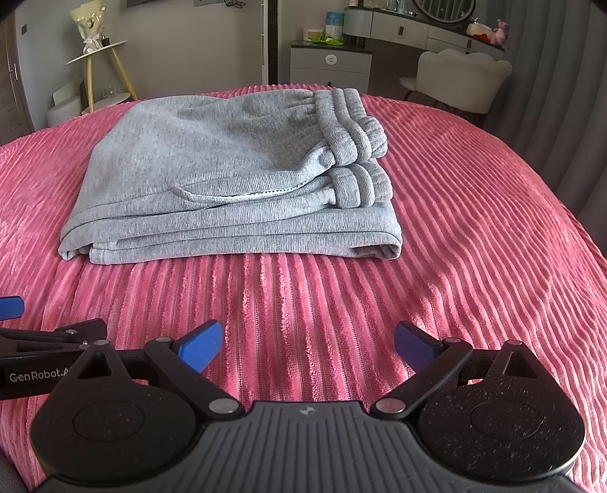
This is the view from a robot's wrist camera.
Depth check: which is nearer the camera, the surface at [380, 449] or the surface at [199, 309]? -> surface at [380, 449]
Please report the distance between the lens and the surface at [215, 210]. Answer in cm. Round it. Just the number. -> 20
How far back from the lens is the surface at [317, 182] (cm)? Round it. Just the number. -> 22
